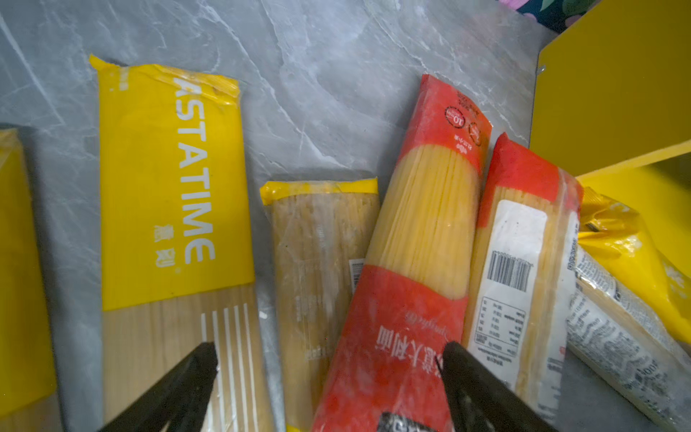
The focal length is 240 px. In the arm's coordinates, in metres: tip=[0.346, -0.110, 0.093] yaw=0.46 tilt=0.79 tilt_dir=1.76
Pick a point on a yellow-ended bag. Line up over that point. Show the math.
Yellow-ended bag: pixel (615, 237)
Where the gripper would land: (305, 336)
Gap right in the picture ~ 0.267 m
Gap up in the picture ~ 0.066 m
Picture right, in the arm's axes = (cos(yaw), sin(yaw)) = (cos(0.46), sin(0.46)) = (0.896, 0.444)
Picture up, in the arm's axes = (-sin(yaw), cos(yaw)) = (-0.444, 0.896)
Move = gap right * picture right + gap up * picture up = 0.267 * (0.896, 0.444) + 0.066 * (-0.444, 0.896) = (0.210, 0.178) m
Target = tip + move = (0.346, -0.110) + (0.210, 0.178) = (0.556, 0.068) m
Distance to move = sqrt(0.210**2 + 0.178**2) = 0.275 m
Lined up before moving (within 0.02 m)? 0.275 >= 0.02, so no
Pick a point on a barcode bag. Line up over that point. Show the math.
Barcode bag: pixel (526, 234)
Where the gripper would land: (305, 336)
Gap right in the picture ~ 0.156 m
Gap up in the picture ~ 0.061 m
Picture right, in the arm's axes = (cos(yaw), sin(yaw)) = (cos(0.46), sin(0.46)) = (0.896, 0.444)
Picture up, in the arm's axes = (-sin(yaw), cos(yaw)) = (-0.444, 0.896)
Move = gap right * picture right + gap up * picture up = 0.156 * (0.896, 0.444) + 0.061 * (-0.444, 0.896) = (0.113, 0.124) m
Target = tip + move = (0.346, -0.110) + (0.113, 0.124) = (0.459, 0.014) m
Distance to move = sqrt(0.113**2 + 0.124**2) = 0.168 m
Lined up before moving (within 0.02 m)? 0.168 >= 0.02, so no
